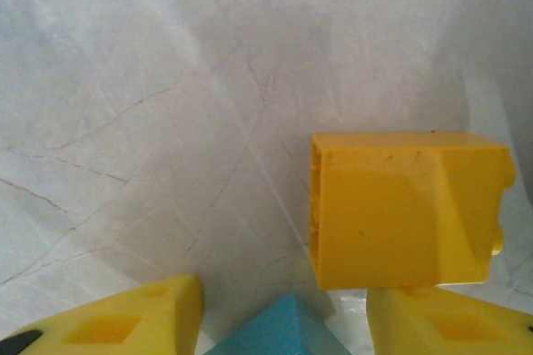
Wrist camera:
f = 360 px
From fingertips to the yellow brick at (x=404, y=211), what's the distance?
40 mm
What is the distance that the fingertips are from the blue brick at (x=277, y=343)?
14 mm
